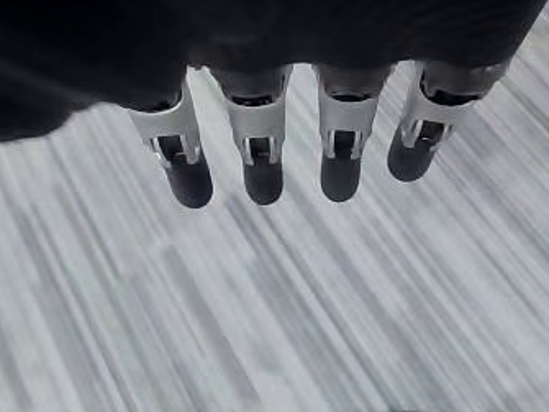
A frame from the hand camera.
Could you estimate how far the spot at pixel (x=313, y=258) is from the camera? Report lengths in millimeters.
676mm
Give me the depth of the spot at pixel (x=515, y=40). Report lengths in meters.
0.093m
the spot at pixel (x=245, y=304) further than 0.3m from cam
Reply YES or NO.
YES
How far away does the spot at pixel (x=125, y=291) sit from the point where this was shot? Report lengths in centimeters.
73.6cm
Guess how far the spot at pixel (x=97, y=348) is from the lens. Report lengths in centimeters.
70.9cm
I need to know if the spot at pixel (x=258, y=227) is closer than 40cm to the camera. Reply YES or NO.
NO
